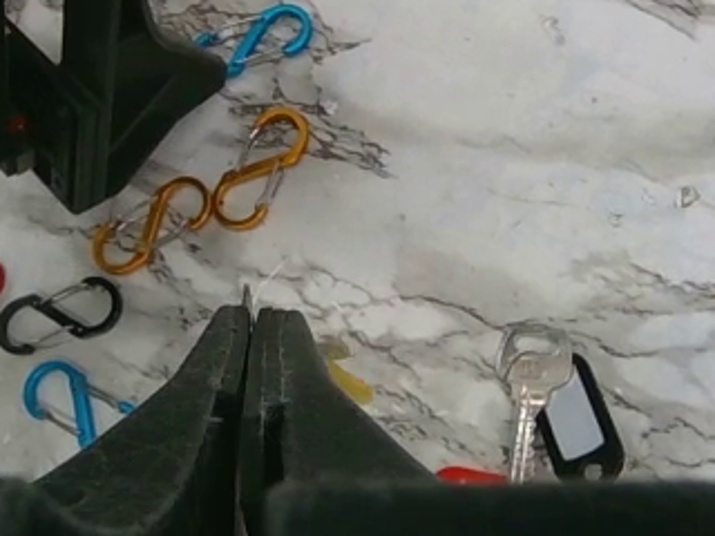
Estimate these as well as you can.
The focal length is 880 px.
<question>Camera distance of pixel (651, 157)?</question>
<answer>31.1 centimeters.</answer>
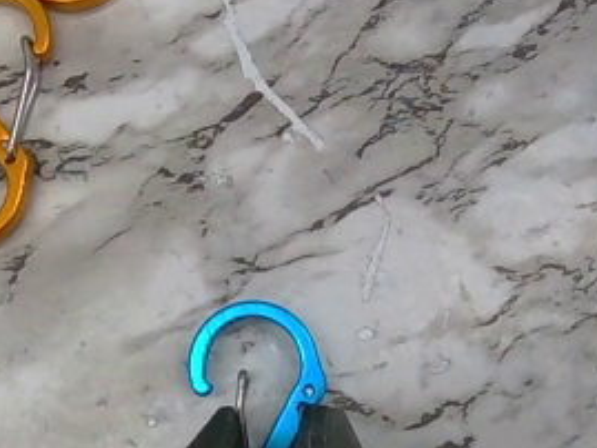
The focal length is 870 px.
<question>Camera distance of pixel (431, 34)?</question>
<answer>17.2 centimeters.</answer>
